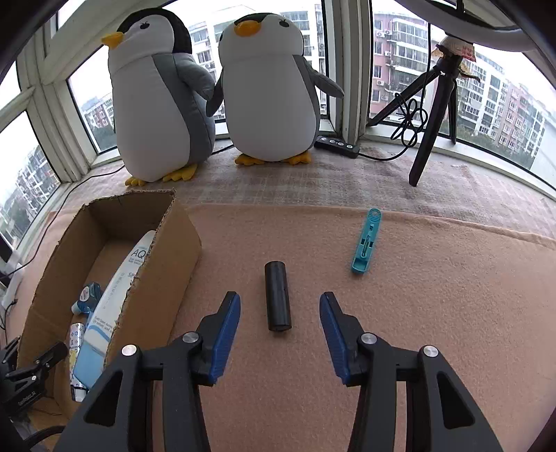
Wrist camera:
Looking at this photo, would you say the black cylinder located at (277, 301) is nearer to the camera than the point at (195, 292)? Yep.
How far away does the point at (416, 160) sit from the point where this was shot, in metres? 0.219m.
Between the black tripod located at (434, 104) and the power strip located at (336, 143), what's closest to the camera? The black tripod.
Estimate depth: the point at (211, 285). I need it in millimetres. 175mm.
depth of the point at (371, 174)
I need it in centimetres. 25.2cm.
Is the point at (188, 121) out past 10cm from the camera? Yep.
